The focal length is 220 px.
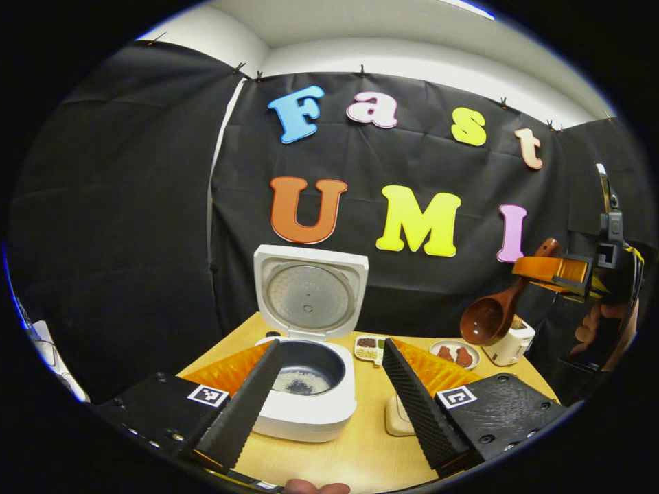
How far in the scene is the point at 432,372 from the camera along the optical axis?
87mm

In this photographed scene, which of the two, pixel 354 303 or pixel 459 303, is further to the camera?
pixel 459 303

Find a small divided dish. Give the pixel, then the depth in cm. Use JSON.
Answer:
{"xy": [369, 347], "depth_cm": 63.1}

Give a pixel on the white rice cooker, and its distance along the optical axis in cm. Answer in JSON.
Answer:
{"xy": [309, 404], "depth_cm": 25.0}

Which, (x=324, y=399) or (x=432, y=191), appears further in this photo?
(x=432, y=191)

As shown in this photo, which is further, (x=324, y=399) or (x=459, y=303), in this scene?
(x=459, y=303)

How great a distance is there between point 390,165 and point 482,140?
45.1 cm

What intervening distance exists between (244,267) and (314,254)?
0.579 m

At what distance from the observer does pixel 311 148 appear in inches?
31.98

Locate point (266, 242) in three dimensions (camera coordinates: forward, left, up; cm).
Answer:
(85.2, 25.5, 2.1)

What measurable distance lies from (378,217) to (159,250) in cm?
84.7

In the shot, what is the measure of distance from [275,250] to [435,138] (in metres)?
0.788

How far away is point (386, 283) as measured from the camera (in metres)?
0.812

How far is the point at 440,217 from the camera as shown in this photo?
76.5cm

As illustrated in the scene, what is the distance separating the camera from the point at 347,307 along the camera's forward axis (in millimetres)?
436

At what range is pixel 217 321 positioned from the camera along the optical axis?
93.0cm

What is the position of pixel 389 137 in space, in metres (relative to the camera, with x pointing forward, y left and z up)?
(0.752, -0.234, 0.500)

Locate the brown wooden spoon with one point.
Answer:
[484,323]

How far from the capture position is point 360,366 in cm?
54.0

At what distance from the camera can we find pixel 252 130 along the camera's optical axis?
2.644 feet
